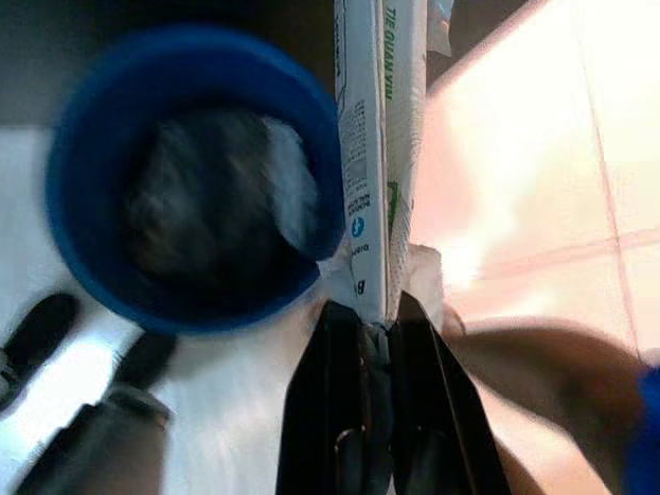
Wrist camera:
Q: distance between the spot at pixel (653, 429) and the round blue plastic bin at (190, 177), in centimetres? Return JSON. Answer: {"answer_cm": 50.5}
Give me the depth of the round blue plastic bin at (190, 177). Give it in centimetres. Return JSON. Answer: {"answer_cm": 53.0}
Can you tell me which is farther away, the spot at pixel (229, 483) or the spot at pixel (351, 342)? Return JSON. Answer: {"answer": "spot at pixel (229, 483)"}
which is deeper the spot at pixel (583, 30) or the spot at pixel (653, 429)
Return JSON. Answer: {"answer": "spot at pixel (583, 30)"}
